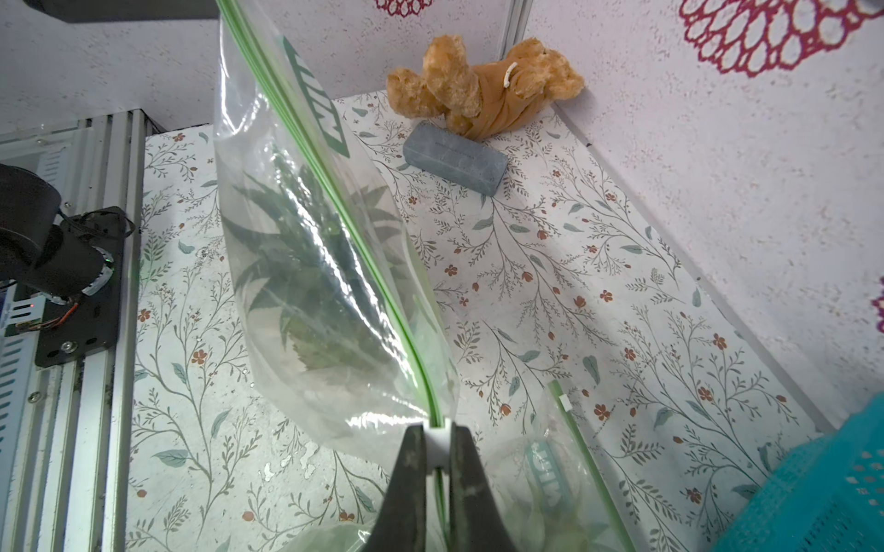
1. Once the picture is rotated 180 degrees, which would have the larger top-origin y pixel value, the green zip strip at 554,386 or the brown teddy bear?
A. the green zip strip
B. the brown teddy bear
B
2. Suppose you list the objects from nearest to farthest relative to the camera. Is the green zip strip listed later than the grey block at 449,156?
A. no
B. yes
A
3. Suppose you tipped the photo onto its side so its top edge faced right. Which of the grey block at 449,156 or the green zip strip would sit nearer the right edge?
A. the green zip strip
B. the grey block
B
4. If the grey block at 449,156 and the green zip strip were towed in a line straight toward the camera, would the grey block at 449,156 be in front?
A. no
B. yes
A
